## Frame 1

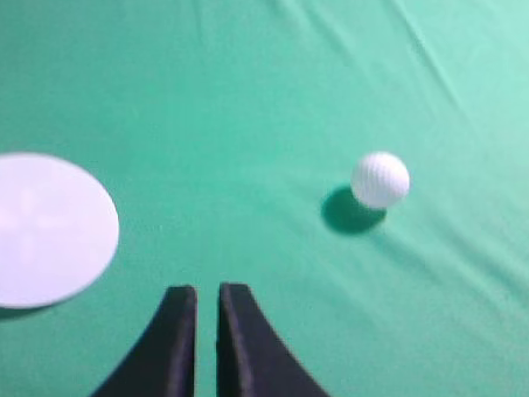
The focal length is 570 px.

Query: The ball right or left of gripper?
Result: right
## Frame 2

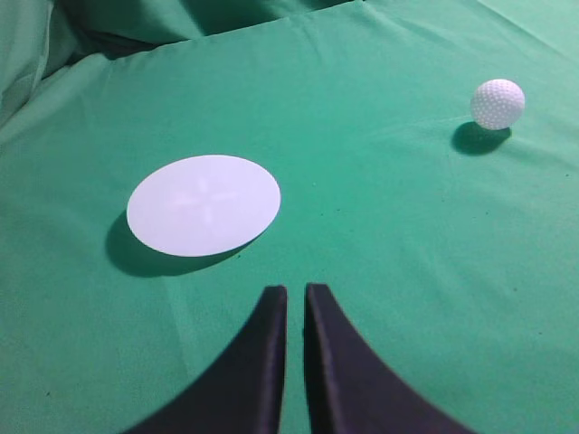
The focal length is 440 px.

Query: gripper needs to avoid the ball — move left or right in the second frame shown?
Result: left
